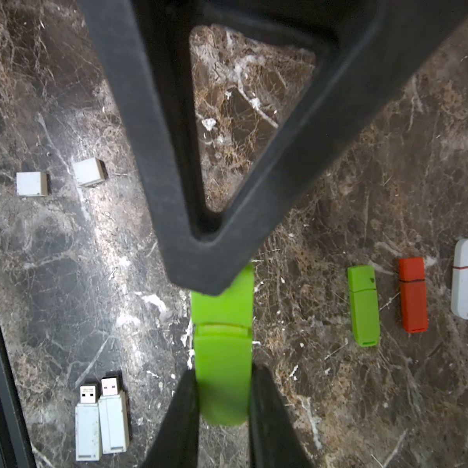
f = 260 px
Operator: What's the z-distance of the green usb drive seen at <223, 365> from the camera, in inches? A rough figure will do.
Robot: Approx. 3 in
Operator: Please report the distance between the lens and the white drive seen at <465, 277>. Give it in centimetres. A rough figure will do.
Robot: Approx. 21 cm
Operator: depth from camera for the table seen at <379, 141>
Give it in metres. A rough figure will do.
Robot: Approx. 0.21 m
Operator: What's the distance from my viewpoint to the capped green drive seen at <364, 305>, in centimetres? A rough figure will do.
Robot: Approx. 20 cm
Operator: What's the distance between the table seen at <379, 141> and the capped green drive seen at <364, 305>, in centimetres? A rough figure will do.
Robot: Approx. 12 cm
